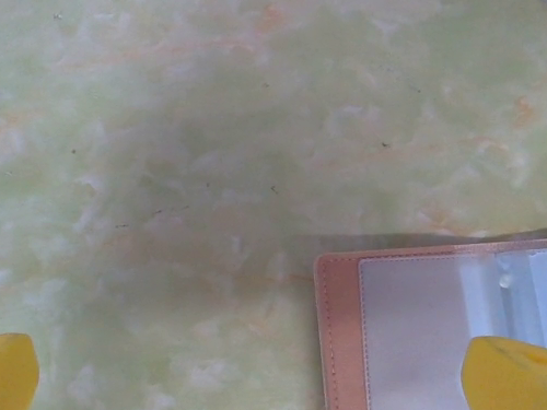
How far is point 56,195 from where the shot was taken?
181 millimetres

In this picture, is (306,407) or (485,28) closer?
(306,407)

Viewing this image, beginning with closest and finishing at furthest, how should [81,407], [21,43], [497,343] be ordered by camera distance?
1. [497,343]
2. [81,407]
3. [21,43]

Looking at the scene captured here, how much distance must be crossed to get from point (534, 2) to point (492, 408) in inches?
7.82

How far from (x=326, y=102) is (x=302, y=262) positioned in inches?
2.86

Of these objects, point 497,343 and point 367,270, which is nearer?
point 497,343

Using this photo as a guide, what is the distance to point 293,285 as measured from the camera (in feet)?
0.598

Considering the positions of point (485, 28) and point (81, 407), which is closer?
point (81, 407)

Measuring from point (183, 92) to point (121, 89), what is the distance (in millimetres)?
28

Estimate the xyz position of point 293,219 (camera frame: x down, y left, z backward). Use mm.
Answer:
(6, -8, -186)

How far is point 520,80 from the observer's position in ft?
0.663

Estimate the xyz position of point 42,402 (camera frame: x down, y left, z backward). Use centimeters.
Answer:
(8.1, 9.4, -16.9)

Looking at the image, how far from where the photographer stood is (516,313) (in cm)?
17.9

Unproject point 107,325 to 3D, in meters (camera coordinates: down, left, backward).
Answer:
(0.050, 0.069, -0.175)

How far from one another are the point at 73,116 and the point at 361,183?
13.2 centimetres

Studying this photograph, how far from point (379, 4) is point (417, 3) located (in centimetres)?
1.8

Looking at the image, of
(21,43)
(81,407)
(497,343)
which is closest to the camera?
(497,343)

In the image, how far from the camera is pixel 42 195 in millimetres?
181

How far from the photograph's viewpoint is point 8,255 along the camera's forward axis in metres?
0.176

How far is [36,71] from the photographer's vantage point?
18.8 cm

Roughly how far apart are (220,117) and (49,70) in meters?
0.082

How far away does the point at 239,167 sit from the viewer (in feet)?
0.617

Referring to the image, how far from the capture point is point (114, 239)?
7.09 inches
